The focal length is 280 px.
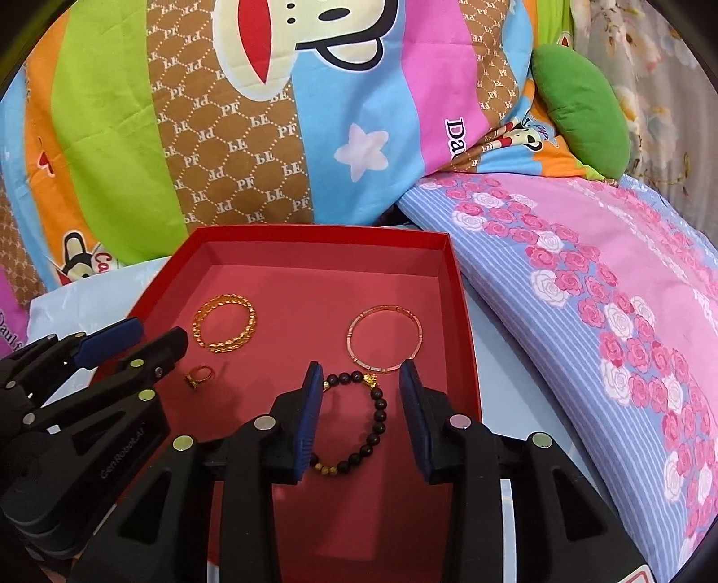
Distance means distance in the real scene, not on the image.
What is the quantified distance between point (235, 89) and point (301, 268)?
0.626ft

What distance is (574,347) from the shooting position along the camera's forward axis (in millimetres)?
147

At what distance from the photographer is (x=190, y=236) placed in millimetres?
227

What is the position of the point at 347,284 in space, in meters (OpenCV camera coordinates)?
(-0.012, -0.016, 0.244)

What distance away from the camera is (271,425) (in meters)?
0.076

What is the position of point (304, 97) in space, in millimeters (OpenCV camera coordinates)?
(-52, -191, 205)

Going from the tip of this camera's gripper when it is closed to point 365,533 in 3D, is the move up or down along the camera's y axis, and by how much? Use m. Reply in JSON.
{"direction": "down", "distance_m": 0.089}

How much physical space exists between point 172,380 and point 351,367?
0.468ft

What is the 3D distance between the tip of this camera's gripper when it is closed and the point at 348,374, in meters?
0.052

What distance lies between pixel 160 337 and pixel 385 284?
182mm

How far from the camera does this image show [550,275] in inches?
7.63

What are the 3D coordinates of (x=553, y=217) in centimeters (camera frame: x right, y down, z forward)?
(22.8, -10.0, 26.0)

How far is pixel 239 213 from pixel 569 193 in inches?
17.93

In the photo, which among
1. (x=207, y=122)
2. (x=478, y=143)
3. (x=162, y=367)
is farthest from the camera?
(x=478, y=143)

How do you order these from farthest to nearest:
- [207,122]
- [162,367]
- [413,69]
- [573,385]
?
[413,69] > [207,122] > [573,385] > [162,367]

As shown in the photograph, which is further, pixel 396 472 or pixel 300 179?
pixel 300 179

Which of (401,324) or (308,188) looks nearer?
(401,324)

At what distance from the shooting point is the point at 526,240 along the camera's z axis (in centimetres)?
22.5

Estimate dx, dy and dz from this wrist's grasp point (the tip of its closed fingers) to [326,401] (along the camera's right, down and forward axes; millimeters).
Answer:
(-23, 28, 42)

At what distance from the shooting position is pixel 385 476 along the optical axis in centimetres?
13.6

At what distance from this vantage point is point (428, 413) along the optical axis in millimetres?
83

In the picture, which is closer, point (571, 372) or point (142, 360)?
point (142, 360)

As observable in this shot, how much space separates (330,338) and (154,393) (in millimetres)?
141

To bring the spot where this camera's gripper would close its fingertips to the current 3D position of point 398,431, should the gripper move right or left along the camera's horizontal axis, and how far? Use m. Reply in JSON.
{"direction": "right", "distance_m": 0.022}

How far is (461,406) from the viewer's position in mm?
139

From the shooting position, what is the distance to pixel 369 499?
126 mm

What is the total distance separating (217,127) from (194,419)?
0.249 metres
